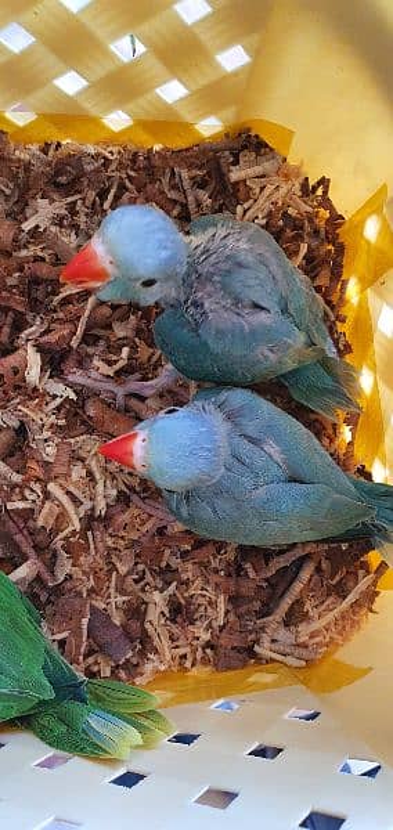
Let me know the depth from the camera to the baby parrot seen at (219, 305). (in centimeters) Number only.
64.8
